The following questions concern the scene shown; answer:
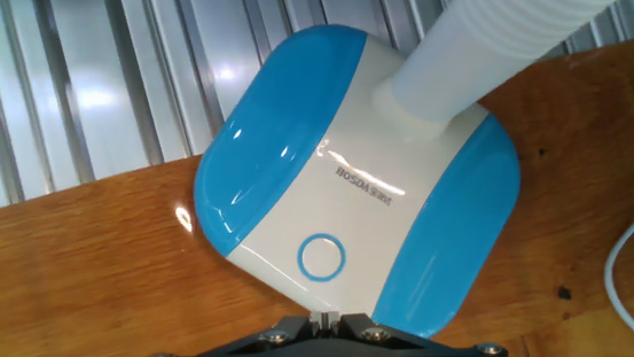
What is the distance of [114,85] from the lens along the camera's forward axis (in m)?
0.300

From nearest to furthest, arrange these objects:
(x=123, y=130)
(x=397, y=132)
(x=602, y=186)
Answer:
(x=397, y=132), (x=123, y=130), (x=602, y=186)

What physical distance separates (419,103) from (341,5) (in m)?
0.111

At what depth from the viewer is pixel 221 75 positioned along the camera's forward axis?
30.6 cm

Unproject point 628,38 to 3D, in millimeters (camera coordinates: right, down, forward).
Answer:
(204, -91, 333)

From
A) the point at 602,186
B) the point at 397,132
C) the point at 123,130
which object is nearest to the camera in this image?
the point at 397,132

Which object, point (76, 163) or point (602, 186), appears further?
point (602, 186)

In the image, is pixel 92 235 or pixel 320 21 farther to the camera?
pixel 320 21

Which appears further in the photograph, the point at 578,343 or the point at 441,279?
the point at 578,343

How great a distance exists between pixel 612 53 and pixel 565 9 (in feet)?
0.768

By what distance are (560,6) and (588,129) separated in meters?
0.217

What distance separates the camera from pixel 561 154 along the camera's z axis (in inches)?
12.54

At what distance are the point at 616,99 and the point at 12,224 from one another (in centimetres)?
36.4

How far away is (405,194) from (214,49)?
14.1cm

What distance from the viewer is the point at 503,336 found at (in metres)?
0.305

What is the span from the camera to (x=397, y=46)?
0.318 m

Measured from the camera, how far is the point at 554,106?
32.1cm

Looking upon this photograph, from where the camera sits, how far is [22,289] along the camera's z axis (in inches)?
11.07

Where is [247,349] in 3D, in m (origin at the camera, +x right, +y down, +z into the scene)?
(-0.017, 0.042, 0.130)

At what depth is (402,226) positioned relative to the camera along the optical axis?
0.272 metres

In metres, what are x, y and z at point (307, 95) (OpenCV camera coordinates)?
(-0.005, -0.044, 0.277)

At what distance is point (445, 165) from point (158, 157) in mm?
160

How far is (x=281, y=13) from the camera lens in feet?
1.030
